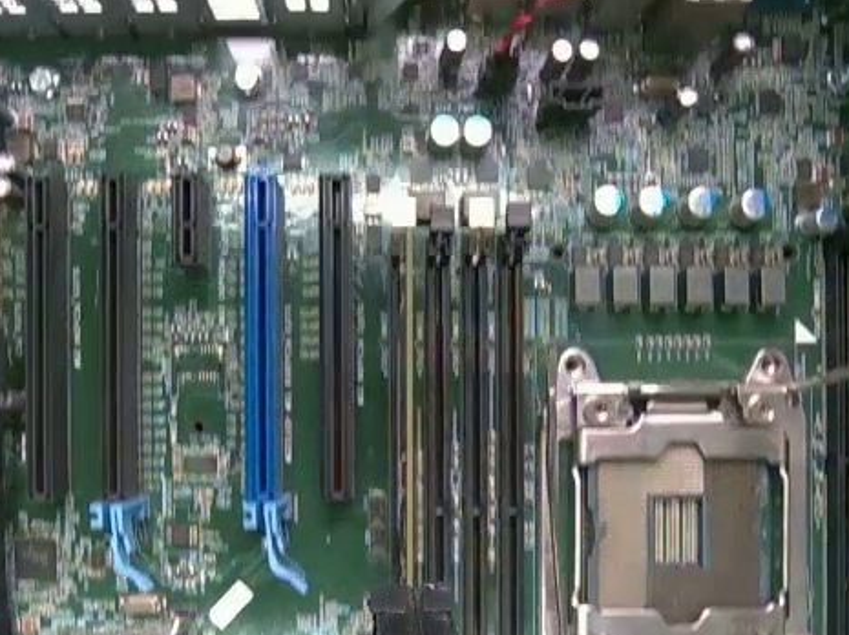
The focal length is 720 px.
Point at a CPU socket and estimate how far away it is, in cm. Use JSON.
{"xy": [689, 471], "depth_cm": 20.1}
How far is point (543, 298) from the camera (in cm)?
20.4
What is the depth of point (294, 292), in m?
0.204
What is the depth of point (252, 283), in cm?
19.6
